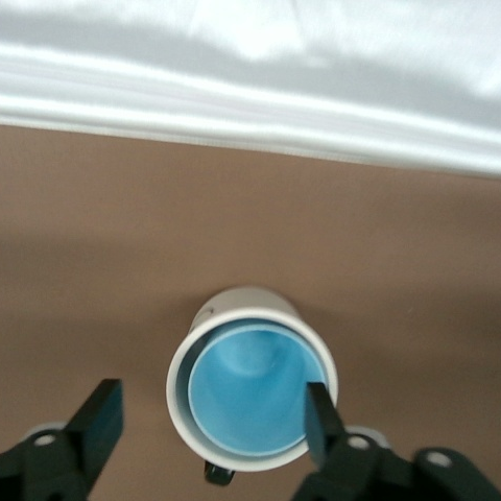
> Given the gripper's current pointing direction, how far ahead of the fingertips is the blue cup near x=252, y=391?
The blue cup near x=252, y=391 is 10.5 cm ahead.
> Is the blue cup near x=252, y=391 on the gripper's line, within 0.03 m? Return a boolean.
False
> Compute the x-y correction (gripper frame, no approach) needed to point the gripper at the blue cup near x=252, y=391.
The gripper should go 1.9 cm to the right and 3.9 cm down.
